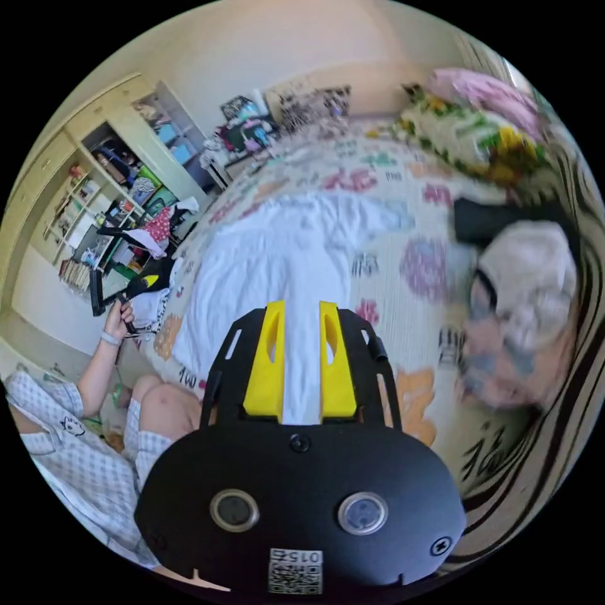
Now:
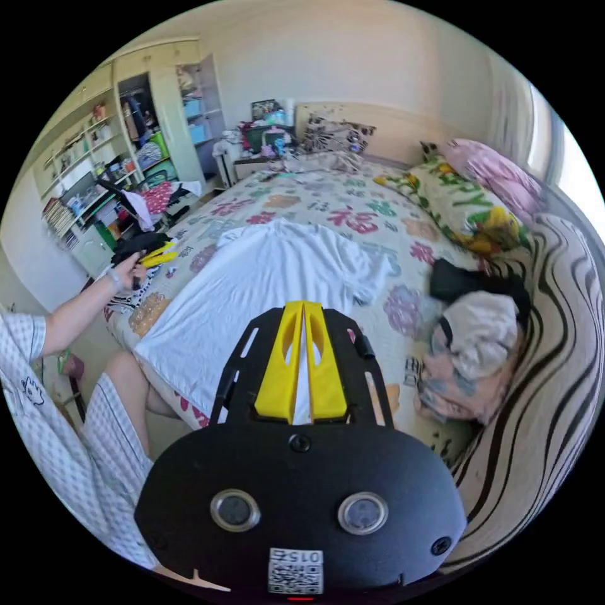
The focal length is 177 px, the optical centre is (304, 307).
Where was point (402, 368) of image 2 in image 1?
[435, 345]
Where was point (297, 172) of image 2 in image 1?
[284, 154]
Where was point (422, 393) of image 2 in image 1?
[465, 374]
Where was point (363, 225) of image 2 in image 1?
[360, 183]
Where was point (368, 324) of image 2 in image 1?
[383, 296]
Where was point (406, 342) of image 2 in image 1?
[436, 309]
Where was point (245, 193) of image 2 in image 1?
[236, 192]
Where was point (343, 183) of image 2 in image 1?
[332, 148]
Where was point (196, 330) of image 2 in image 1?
[206, 341]
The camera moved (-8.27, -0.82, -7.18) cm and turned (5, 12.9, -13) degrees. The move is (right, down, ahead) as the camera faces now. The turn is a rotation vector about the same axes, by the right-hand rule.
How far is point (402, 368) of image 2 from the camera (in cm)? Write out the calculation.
Match in image 1: (435, 345)
Lens distortion: too large to triangulate
Depth by eye ≈ 35.8 cm
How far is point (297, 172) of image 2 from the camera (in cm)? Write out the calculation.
Match in image 1: (284, 154)
Lens distortion: too large to triangulate
Depth by eye ≈ 114.1 cm
